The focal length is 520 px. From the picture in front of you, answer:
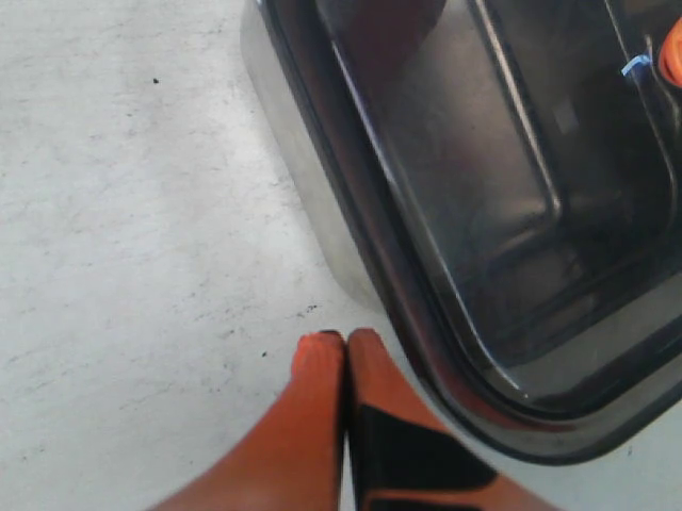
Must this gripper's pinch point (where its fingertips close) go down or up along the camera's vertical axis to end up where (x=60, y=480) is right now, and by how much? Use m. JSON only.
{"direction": "down", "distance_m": 0.037}

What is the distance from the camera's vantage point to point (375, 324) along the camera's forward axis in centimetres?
18.7

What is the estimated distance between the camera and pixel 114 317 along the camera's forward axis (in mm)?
156

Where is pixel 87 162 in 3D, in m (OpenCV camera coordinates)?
(-0.075, -0.021, 0.159)

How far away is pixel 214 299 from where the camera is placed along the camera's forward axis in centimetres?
16.7

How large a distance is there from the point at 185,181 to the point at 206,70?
0.038 meters

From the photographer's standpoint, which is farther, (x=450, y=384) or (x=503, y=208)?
(x=503, y=208)

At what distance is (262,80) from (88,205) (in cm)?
6.8

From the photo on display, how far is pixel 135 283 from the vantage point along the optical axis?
15.9cm

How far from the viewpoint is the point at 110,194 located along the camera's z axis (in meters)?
0.160

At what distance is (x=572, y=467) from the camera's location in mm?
213

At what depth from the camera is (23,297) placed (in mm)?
149

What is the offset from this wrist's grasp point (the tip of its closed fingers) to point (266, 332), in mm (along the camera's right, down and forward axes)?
(-25, 1, 53)

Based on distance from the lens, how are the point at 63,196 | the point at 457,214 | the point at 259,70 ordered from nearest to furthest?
the point at 63,196 < the point at 259,70 < the point at 457,214

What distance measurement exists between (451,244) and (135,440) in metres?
0.125

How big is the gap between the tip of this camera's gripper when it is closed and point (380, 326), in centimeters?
6.9

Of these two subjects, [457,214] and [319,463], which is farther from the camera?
[457,214]

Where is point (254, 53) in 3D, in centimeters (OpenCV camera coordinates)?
(-2.9, -6.0, 17.8)

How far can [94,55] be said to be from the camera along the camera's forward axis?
16.3cm

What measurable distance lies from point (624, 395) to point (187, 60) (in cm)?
15.8

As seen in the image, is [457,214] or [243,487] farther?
[457,214]

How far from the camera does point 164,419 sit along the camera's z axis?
15.8 cm

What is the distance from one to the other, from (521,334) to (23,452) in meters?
0.169

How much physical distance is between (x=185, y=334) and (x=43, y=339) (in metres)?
0.038

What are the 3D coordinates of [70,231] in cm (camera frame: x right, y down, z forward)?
(-7.8, 0.0, 15.5)

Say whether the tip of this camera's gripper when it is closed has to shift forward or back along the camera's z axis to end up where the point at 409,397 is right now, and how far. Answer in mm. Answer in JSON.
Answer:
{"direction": "back", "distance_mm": 33}

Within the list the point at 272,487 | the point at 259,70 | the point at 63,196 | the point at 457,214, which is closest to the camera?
the point at 272,487
